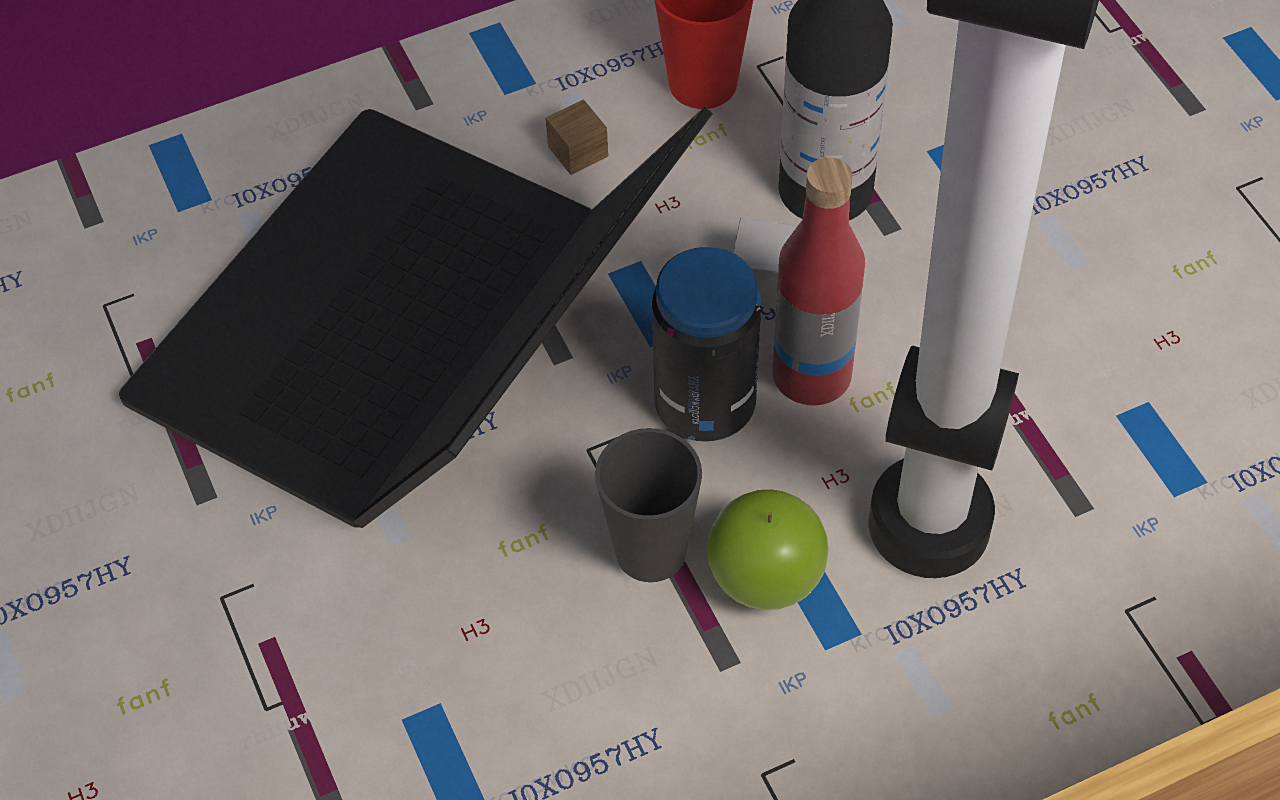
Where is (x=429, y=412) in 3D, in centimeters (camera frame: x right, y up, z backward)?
(-15.6, -0.9, -153.1)

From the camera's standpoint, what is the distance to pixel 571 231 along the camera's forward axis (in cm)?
162.2

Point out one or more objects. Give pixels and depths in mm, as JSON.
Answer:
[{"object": "bottle", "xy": [819, 292], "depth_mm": 1426}, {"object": "cup", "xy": [648, 489], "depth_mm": 1455}]

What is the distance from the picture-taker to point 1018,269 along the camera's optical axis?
1163mm

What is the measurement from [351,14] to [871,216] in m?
1.362

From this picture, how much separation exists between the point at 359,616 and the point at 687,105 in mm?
525

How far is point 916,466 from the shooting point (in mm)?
1384

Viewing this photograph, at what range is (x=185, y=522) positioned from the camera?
149.6 cm

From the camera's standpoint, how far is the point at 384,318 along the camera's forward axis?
1.578m

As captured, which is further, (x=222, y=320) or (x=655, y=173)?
(x=222, y=320)

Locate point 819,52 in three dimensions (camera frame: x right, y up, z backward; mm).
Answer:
(128, 248, -1481)

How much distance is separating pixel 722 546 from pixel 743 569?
0.074 feet

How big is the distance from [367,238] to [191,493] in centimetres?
25.2

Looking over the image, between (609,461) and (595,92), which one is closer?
(609,461)

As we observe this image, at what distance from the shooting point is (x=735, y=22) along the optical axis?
161.7 cm

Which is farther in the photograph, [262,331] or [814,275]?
[262,331]

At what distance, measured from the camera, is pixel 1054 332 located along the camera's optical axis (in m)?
1.575

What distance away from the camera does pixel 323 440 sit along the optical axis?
1.518m
